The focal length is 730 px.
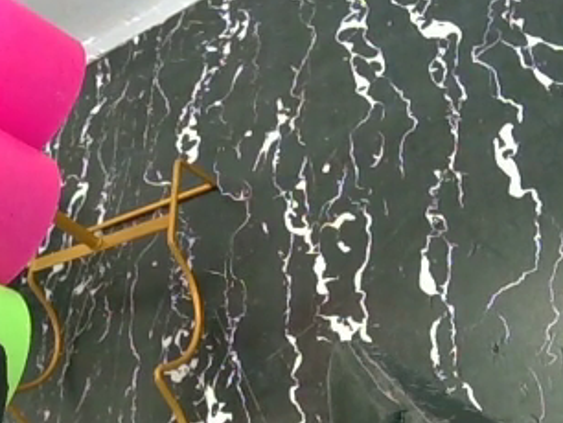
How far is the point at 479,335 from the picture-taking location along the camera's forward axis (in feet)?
1.288

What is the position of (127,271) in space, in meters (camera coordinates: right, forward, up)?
(-0.124, 0.573, -0.048)

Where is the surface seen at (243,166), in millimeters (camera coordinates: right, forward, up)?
(-30, 560, 34)

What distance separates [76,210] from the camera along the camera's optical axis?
65.2 cm

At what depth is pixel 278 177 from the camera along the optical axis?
533 millimetres

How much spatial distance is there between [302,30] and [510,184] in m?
0.244

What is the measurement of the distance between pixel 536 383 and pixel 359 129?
21.7cm

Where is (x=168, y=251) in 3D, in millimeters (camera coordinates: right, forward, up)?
(-88, 558, -31)

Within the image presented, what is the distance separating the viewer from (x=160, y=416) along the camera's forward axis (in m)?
0.479

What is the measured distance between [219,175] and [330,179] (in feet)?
0.341

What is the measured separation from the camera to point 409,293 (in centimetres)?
42.8

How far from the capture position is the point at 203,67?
65.4 cm

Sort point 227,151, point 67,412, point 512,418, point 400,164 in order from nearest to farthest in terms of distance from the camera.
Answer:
point 512,418 < point 400,164 < point 67,412 < point 227,151

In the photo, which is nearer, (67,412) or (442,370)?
(442,370)

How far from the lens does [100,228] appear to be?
0.615 metres

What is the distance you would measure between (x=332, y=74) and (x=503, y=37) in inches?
4.92

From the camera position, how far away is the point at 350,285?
0.452 metres

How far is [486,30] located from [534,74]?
55 millimetres

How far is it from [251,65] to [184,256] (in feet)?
0.580

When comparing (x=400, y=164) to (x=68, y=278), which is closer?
(x=400, y=164)

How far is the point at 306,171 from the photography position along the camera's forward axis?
1.706 ft

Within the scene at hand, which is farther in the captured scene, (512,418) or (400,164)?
(400,164)

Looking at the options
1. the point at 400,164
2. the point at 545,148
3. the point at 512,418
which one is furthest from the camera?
the point at 400,164
